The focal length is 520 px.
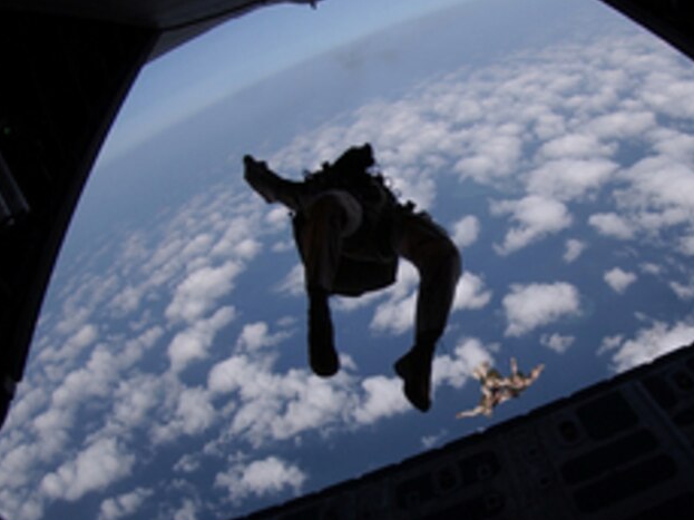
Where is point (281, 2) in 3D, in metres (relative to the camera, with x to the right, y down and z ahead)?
(-1.00, -4.15, 9.26)

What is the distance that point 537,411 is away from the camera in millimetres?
4753

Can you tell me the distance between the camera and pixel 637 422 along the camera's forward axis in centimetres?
404

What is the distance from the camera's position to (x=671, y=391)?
4.13 metres

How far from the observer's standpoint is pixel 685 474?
3436mm

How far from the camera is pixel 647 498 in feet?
11.3

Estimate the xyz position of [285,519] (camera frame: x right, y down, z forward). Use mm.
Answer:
(-599, 2522, 5018)

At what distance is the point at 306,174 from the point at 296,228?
0.55 m

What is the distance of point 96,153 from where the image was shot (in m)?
6.53

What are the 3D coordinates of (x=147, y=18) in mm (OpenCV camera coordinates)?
(-2572, -3173, 7872)

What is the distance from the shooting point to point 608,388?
14.9 feet

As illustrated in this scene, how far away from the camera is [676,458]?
11.8 feet

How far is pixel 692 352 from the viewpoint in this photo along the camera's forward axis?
440cm
